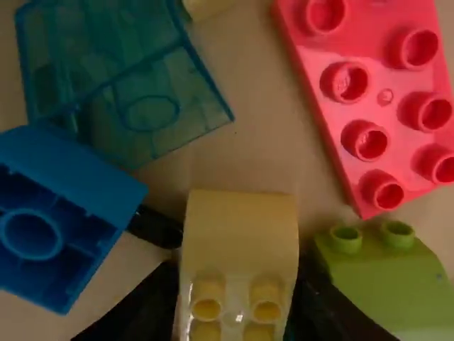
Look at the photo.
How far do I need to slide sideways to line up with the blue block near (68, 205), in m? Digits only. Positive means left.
+0.039
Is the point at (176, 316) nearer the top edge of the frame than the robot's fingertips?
no
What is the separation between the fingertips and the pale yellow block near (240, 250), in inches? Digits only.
1.1
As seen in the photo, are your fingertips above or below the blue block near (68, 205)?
below
